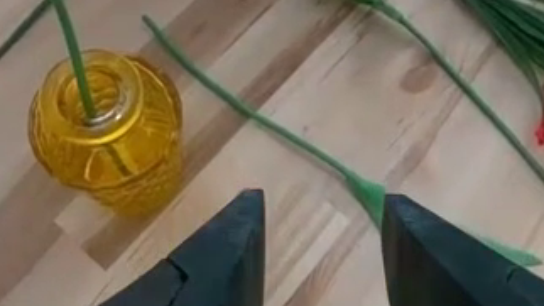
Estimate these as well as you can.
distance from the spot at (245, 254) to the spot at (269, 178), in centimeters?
~25.4cm.
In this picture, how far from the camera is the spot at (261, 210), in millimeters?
~99mm.
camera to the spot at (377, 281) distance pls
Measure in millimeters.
~314mm.
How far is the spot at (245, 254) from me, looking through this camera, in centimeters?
~8.0cm.
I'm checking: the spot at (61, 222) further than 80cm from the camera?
No.
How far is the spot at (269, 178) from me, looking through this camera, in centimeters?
~33.3cm.
